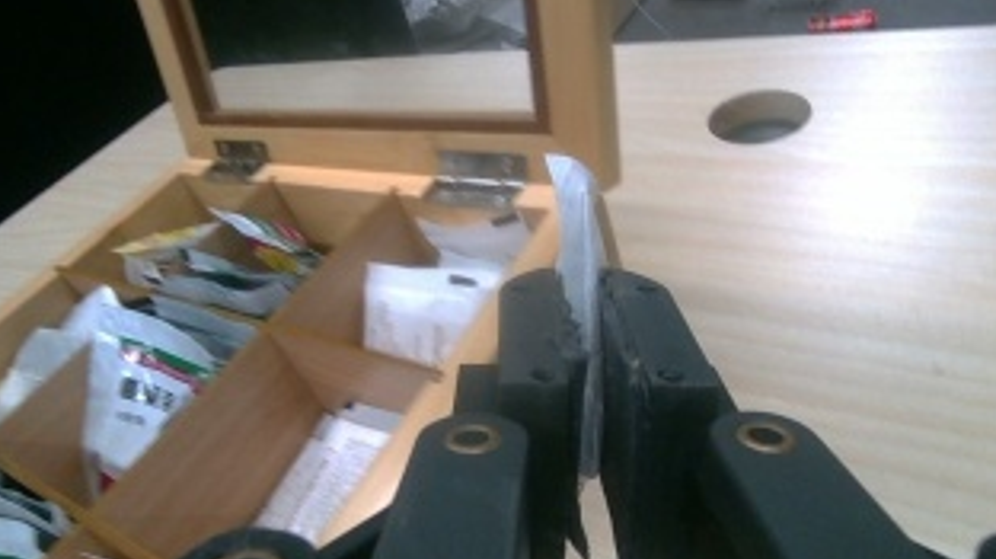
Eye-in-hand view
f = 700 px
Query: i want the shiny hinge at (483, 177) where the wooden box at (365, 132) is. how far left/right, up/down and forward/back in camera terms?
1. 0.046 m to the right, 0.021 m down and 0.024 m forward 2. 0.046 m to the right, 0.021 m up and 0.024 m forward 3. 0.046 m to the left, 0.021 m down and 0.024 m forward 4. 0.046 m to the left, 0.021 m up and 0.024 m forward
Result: 4. 0.046 m to the left, 0.021 m up and 0.024 m forward
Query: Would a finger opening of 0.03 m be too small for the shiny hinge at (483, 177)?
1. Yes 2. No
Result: 2. No
